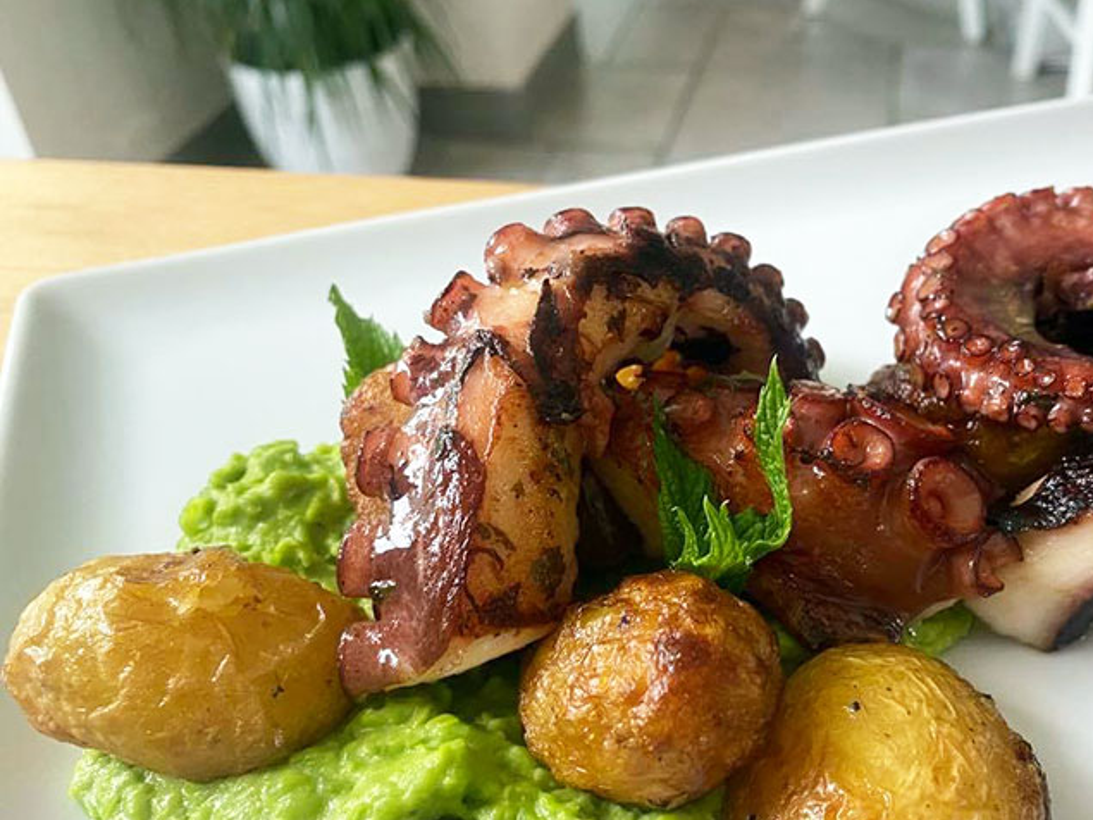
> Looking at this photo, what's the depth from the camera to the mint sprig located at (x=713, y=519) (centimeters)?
24.7
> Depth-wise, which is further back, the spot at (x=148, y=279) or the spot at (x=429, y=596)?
spot at (x=148, y=279)
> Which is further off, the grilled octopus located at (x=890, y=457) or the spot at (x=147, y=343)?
spot at (x=147, y=343)
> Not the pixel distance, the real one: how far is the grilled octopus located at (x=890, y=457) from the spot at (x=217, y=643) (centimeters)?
9.7
